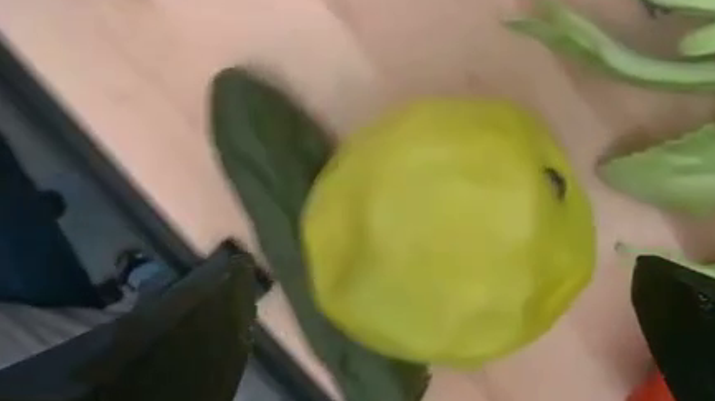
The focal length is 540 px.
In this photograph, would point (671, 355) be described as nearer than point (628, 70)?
Yes

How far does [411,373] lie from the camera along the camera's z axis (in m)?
0.203

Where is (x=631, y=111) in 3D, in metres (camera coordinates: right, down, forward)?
(0.084, -0.027, 0.155)

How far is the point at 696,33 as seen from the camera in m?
0.121

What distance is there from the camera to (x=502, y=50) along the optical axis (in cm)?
15.8

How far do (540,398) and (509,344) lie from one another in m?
0.097

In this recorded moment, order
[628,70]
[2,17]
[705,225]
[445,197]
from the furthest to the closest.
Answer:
1. [2,17]
2. [705,225]
3. [628,70]
4. [445,197]

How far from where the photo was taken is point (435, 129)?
0.120m

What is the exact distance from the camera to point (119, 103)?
7.79 inches

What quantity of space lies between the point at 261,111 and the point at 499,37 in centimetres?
7.8

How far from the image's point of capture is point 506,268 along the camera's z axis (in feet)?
0.387

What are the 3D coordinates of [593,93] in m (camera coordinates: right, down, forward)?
(0.072, -0.033, 0.155)

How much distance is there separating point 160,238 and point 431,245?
0.439 ft

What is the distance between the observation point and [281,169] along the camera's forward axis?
17.3cm

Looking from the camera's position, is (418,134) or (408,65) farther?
(408,65)

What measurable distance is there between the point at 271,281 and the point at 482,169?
12.3 centimetres

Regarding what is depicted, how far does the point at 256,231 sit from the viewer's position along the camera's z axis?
186 mm

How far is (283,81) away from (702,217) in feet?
0.470

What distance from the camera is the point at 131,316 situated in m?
0.080

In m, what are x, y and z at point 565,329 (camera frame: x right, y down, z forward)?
(0.077, 0.047, 0.192)

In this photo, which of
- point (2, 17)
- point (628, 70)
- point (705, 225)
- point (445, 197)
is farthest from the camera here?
point (2, 17)

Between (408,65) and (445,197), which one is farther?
(408,65)

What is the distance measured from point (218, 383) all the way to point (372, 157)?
0.059 metres
